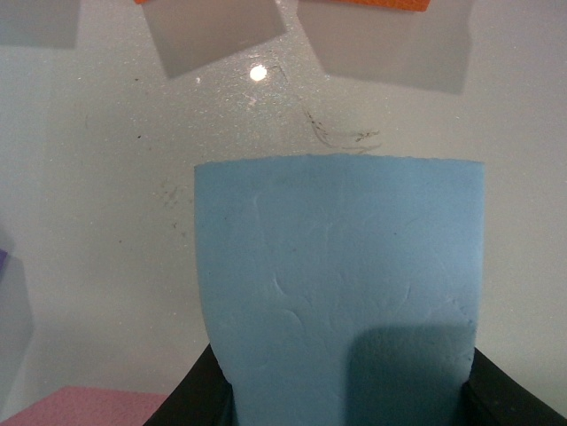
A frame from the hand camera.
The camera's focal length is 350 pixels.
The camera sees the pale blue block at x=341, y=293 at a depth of 7 centimeters.
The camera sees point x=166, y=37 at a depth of 17 centimeters.
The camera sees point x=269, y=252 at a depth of 7 centimeters.
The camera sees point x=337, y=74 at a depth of 16 centimeters.
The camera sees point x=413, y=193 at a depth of 6 centimeters.
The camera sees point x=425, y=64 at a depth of 15 centimeters.
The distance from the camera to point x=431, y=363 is 7 centimeters.
